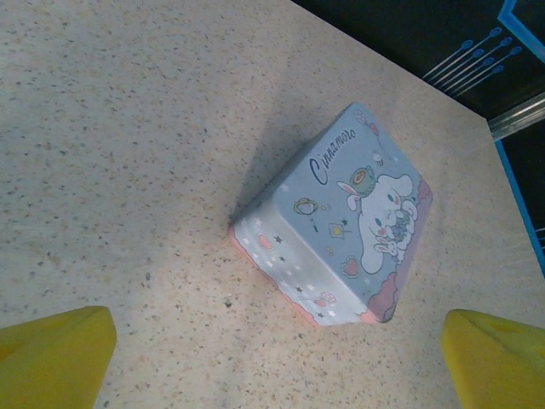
<question>What's the depth of the surface at column 348, row 339 in this frame, in millimetres? No need to be exact. Just the number.</question>
<answer>309</answer>
<question>What's the distance from my viewpoint to the surface at column 303, row 43, in millimetres? No need to be exact. Just the number.</question>
<answer>451</answer>
<question>Tell me the distance from the camera to the surface at column 210, row 263. I need it in millimetres. No need to be exact. Just the number.</question>
<answer>262</answer>
<question>Measure the straight-line distance from the surface at column 300, row 208 to the surface at column 320, row 267. I need it in millimetres. No need to be exact. Just the number.</question>
<answer>43</answer>
<question>Depth reading at the surface at column 300, row 208, in millimetres? No need to be exact. Just the number.</question>
<answer>232</answer>
